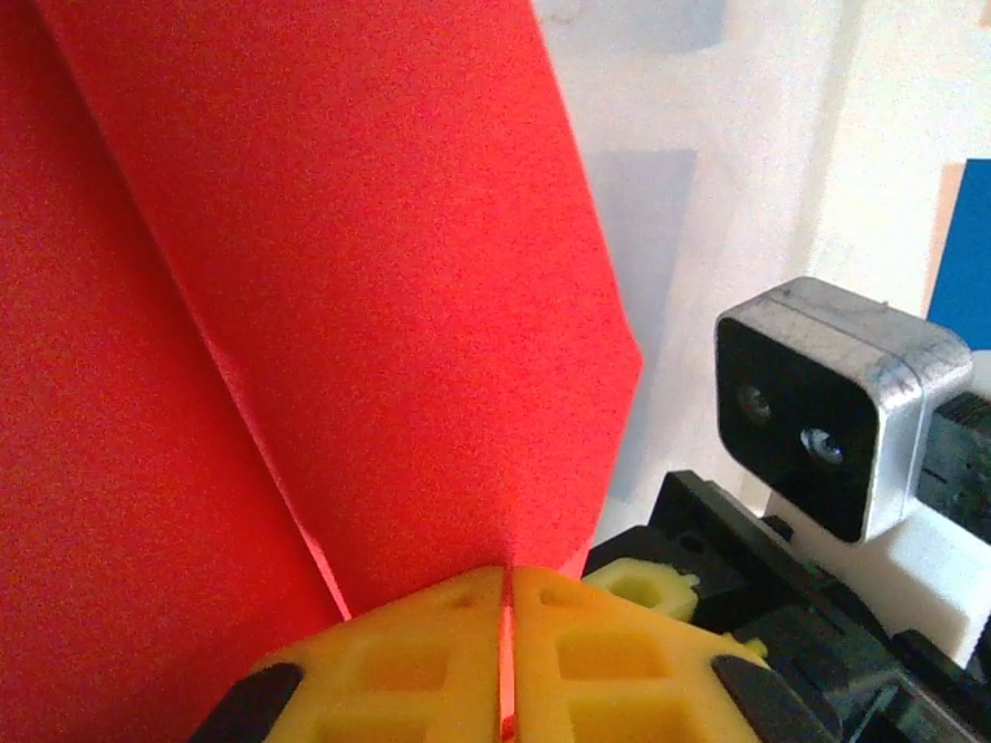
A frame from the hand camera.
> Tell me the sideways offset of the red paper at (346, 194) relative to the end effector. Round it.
2 cm to the left
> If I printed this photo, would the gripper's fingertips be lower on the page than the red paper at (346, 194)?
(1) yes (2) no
(1) yes
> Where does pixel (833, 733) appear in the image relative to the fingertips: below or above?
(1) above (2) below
(2) below
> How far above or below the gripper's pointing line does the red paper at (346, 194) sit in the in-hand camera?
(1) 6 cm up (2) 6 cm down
(1) 6 cm up
